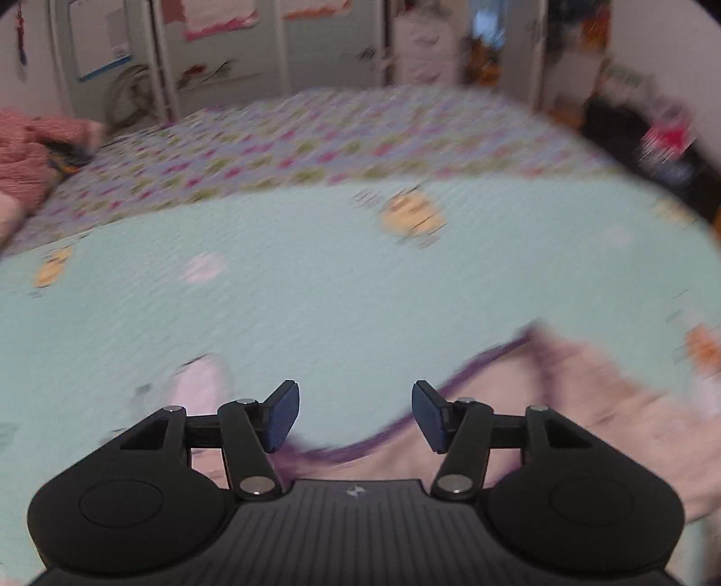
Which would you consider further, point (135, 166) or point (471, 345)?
point (135, 166)

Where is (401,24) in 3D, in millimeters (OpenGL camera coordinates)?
(254, 1551, -1344)

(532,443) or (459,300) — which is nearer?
(532,443)

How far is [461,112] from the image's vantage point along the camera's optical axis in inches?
29.85

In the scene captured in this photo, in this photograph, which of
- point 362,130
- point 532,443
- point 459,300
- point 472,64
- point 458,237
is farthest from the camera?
point 472,64

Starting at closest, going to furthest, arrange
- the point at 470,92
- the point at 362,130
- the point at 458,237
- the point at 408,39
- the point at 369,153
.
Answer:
1. the point at 458,237
2. the point at 369,153
3. the point at 362,130
4. the point at 470,92
5. the point at 408,39

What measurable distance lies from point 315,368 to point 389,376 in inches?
2.25

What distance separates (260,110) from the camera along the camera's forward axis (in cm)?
81.7

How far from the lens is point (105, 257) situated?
14.94 inches

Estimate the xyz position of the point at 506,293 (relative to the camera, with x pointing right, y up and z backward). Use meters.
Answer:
(0.148, 0.012, -0.305)

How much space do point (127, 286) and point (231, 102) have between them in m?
1.73

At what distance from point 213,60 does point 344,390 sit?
6.404 ft

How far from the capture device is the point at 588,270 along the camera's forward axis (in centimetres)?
32.4

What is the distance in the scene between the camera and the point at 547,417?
8.4 centimetres

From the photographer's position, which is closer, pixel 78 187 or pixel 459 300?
pixel 459 300

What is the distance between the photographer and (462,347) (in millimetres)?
264

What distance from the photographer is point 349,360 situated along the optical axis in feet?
0.85

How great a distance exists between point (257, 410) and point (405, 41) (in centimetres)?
203.3

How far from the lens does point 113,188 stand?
1.858 feet

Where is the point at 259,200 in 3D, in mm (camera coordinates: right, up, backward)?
(-134, 148, -443)

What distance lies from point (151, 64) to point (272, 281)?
76.70 inches

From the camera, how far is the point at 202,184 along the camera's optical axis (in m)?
0.51

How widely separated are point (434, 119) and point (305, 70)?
4.182 ft
